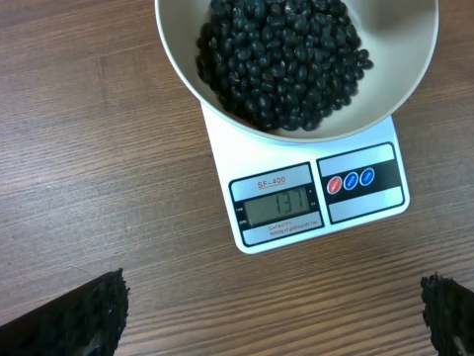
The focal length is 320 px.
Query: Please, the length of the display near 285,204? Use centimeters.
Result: 5.1 centimeters
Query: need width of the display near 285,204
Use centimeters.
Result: 2.0 centimeters
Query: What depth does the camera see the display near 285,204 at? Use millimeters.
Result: 261 millimeters
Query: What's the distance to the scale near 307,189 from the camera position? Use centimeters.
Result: 26.3 centimeters
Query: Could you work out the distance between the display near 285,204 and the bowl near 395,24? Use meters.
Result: 0.156 meters
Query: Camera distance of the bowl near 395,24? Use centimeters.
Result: 22.7 centimeters
